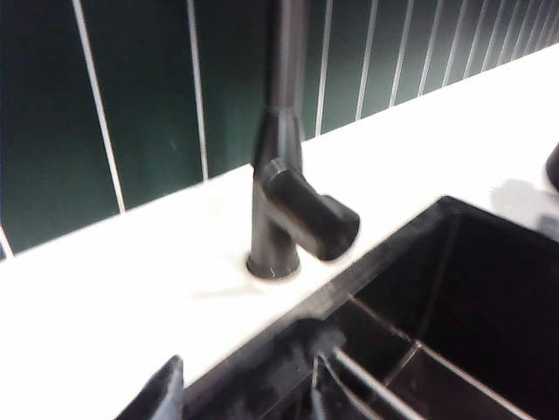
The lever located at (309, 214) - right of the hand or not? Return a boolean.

True

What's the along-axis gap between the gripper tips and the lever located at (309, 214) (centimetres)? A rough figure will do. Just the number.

16

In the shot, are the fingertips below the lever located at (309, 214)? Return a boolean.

True

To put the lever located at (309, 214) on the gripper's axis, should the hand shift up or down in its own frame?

down

